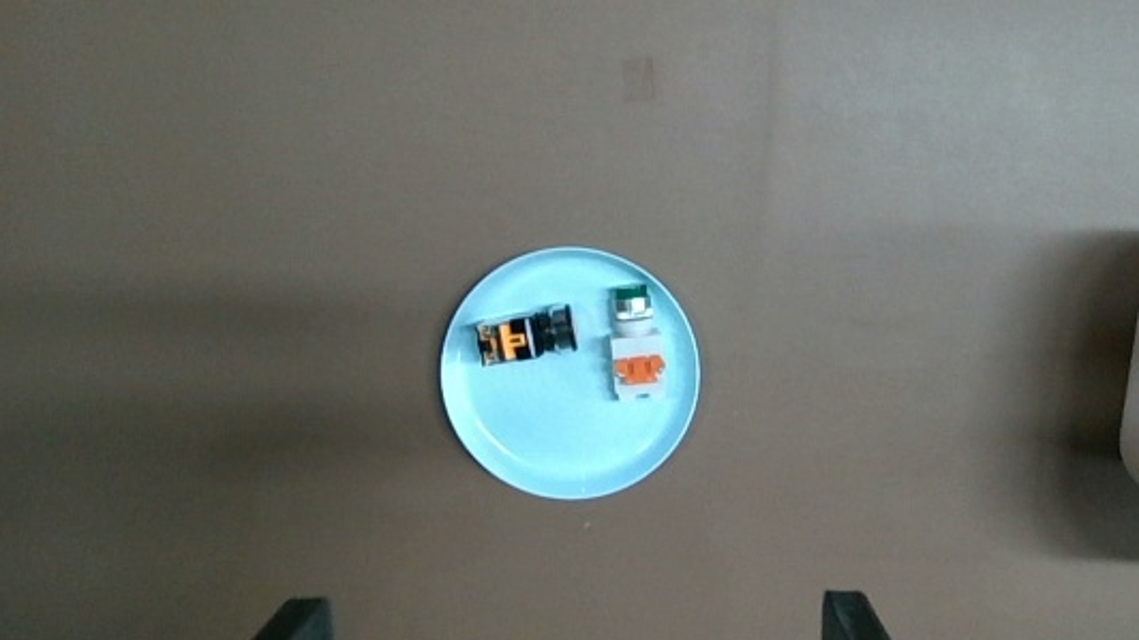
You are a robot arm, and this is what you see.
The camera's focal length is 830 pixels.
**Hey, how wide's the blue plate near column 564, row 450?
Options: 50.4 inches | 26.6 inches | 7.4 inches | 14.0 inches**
7.4 inches

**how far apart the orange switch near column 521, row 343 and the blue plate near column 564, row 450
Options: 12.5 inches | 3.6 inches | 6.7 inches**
3.6 inches

